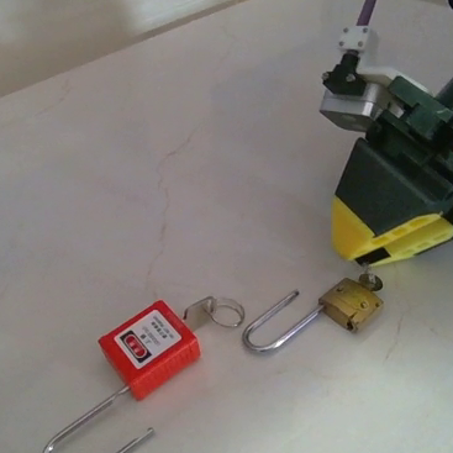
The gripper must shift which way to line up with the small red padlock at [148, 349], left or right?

left

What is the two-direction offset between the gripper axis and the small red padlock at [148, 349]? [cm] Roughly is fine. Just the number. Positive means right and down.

-4, 10

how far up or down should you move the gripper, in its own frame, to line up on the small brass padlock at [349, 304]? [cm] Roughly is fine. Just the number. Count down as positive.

9

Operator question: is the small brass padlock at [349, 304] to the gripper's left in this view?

no

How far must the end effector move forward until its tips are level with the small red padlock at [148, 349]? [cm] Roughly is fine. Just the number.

15

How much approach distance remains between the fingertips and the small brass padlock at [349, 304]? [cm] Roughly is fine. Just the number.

18

